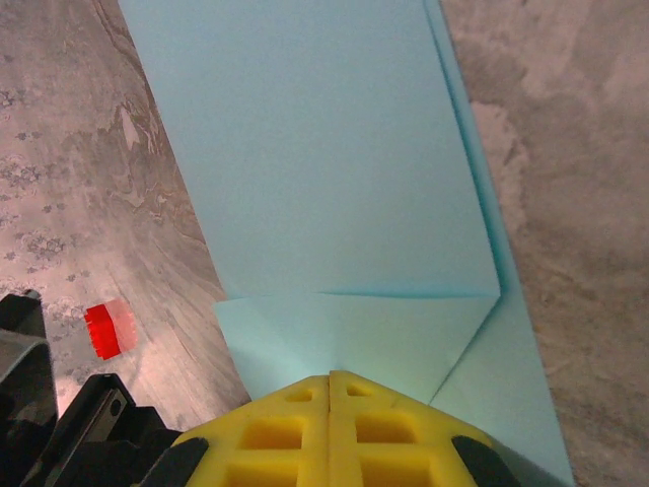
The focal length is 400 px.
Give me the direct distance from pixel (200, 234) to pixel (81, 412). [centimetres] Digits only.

7.9

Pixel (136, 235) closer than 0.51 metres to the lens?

yep

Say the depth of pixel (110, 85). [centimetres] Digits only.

17.7

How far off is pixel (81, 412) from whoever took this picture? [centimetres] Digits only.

14.3

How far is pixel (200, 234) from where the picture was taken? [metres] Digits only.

0.141

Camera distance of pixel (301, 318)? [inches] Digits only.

3.9

